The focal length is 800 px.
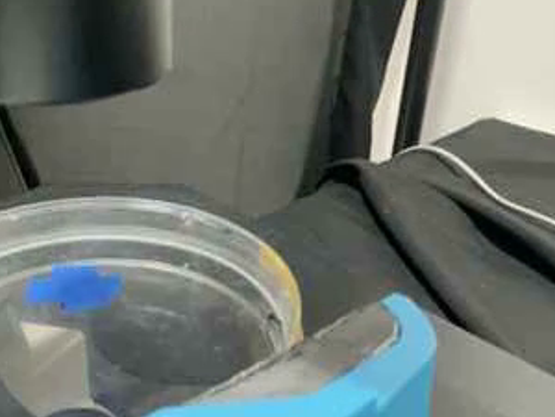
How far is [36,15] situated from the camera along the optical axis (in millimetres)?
130

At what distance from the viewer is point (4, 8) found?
129mm

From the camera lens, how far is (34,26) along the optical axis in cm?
13.0

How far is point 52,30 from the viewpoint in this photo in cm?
13.1

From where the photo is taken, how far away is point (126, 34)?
0.138 m
